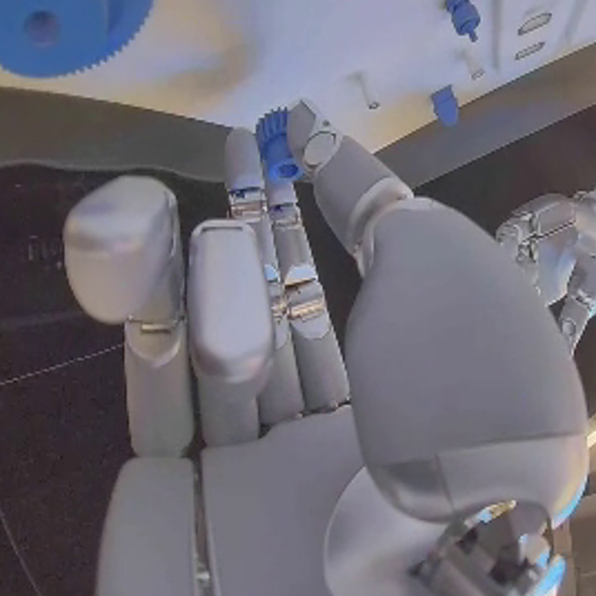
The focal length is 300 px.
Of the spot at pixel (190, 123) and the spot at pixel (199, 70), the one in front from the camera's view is the spot at pixel (199, 70).
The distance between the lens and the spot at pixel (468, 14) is 4 inches.
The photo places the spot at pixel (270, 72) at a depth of 5 inches.
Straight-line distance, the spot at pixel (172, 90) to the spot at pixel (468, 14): 6 inches.
